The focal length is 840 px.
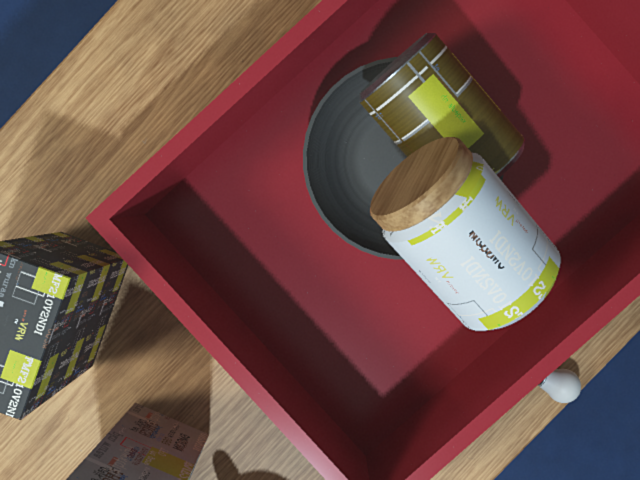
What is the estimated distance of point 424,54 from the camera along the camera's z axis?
1.932ft

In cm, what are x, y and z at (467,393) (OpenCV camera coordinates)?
(11.4, 11.9, 65.3)

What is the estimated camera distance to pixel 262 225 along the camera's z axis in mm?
706

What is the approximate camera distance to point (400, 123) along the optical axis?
60.3cm

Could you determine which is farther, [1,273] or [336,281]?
[336,281]

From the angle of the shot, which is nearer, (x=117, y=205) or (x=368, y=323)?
(x=117, y=205)

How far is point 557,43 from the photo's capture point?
696 millimetres

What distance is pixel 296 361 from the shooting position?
0.71 m

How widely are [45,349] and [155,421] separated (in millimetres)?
174

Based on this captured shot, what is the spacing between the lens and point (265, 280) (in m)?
0.71

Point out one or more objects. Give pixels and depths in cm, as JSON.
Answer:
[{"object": "can", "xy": [439, 105], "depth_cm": 59.1}, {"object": "bulb", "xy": [562, 385], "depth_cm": 68.8}]

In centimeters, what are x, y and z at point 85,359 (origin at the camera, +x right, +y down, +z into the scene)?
(-18.8, 9.6, 67.8)

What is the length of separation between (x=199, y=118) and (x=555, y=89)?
0.994 feet

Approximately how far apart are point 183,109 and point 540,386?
375mm

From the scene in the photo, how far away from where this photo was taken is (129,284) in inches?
28.08

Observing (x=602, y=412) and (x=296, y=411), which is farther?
(x=602, y=412)

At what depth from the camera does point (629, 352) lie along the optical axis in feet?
4.89

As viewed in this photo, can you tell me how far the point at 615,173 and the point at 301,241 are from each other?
0.876 feet
